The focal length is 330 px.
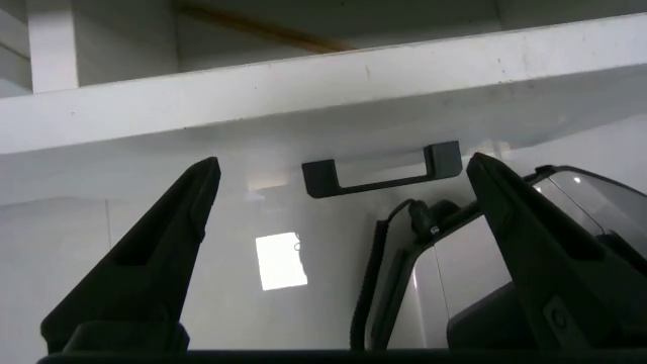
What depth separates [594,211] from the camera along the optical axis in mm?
428

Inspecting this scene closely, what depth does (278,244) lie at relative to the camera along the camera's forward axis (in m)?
0.605

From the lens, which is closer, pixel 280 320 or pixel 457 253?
pixel 457 253

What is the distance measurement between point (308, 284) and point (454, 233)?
0.303 meters

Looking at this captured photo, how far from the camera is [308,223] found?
2.009 feet

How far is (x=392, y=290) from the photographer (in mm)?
433

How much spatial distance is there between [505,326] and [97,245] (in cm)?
64.6

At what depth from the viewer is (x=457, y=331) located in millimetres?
405

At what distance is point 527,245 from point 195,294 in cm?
60.8

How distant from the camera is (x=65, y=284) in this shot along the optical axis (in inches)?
22.62

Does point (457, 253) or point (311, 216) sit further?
point (311, 216)

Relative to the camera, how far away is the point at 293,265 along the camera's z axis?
0.610 metres

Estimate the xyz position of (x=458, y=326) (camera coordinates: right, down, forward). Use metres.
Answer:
(0.168, 0.171, 0.407)

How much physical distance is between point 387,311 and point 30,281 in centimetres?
60.5

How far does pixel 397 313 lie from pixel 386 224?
169 millimetres

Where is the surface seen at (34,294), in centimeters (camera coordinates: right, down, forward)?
(-49.8, 18.6, 57.0)

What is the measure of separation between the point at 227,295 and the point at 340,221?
0.244m

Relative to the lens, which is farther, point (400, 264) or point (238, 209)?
point (238, 209)

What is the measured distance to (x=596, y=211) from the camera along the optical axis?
428 mm

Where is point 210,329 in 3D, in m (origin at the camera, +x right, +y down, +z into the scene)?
(-0.201, 0.255, 0.594)

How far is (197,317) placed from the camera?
599mm
